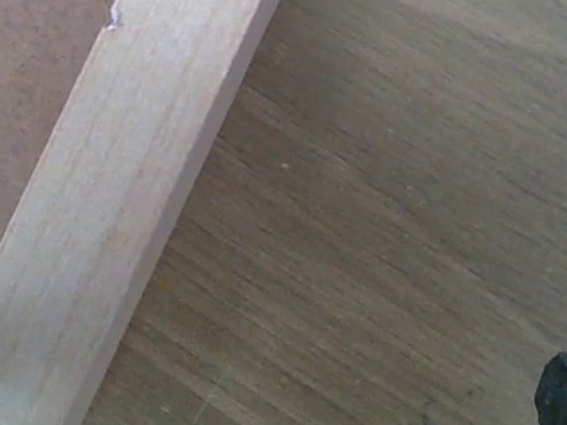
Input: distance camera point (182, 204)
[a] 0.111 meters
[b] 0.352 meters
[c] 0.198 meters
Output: a
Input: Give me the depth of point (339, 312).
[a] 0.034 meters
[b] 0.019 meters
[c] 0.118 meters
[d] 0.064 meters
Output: c
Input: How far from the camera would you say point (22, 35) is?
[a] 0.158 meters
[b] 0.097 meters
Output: b
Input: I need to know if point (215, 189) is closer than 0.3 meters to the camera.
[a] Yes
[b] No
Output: a
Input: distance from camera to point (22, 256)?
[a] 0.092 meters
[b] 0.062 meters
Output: a
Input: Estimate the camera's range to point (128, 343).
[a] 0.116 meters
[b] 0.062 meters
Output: a
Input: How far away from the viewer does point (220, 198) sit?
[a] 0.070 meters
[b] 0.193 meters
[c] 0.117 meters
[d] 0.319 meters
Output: c
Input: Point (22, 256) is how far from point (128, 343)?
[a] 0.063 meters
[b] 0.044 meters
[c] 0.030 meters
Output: c
